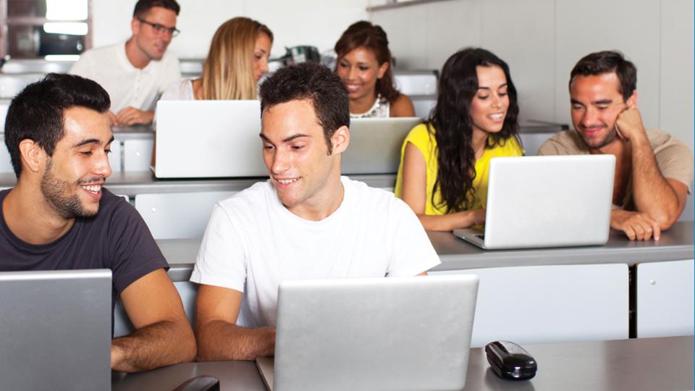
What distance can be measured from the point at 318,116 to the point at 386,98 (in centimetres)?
208

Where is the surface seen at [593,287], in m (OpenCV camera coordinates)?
(0.58, 0.22, 2.05)

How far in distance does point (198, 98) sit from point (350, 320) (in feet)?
8.12

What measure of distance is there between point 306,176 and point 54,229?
0.51m

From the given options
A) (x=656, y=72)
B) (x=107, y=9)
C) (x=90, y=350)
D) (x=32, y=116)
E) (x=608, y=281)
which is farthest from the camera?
(x=107, y=9)

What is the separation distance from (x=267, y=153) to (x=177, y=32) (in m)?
2.81

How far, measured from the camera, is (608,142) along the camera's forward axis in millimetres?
2658

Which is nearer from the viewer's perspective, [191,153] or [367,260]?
[367,260]

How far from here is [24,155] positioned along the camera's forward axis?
1.67m

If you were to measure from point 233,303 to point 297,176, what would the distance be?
286mm

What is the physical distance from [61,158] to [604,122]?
1.62m

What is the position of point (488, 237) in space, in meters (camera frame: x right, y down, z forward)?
(0.33, 0.10, 2.03)

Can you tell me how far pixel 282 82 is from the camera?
176 cm

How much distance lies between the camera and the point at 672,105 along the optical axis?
313cm

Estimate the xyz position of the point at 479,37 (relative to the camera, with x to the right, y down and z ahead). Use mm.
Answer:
(755, -904, 4938)

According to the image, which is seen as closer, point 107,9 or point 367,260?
point 367,260

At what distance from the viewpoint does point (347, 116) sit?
185 cm

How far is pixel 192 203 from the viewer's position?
271 centimetres

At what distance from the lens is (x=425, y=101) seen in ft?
14.7

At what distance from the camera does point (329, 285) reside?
111 centimetres

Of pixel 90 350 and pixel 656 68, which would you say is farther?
pixel 656 68

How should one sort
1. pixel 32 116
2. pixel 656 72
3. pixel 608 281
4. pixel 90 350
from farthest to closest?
pixel 656 72, pixel 608 281, pixel 32 116, pixel 90 350

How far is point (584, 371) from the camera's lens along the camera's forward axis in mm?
1343
